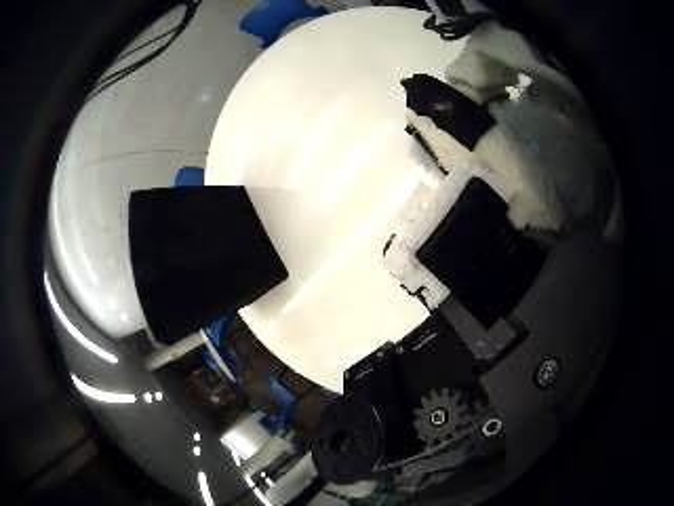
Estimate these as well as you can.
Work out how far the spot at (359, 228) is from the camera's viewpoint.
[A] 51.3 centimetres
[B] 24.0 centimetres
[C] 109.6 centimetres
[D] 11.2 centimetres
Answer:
B
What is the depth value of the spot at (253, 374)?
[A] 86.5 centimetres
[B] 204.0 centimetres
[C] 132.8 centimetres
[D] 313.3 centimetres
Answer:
D
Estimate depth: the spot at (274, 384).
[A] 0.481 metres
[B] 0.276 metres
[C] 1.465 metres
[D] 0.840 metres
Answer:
C
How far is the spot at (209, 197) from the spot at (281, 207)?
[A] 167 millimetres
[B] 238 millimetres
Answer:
A
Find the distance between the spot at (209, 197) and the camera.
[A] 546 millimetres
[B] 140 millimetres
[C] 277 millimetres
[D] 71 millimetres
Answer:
C
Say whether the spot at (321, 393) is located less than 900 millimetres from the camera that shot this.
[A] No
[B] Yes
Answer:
A
